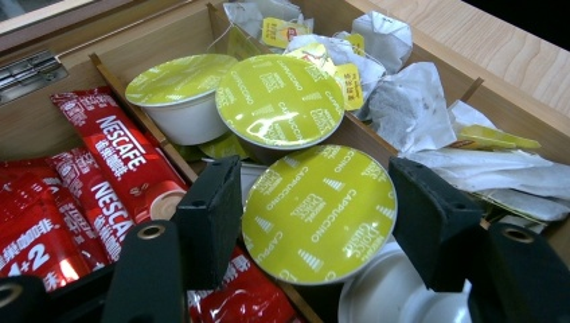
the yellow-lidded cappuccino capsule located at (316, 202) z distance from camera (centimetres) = 8.5
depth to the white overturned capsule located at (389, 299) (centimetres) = 8.0
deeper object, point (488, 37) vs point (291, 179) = point (488, 37)
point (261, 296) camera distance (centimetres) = 8.7
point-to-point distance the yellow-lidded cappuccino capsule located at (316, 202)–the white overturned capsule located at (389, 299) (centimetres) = 3.3
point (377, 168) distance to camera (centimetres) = 8.6
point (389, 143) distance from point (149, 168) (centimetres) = 10.6
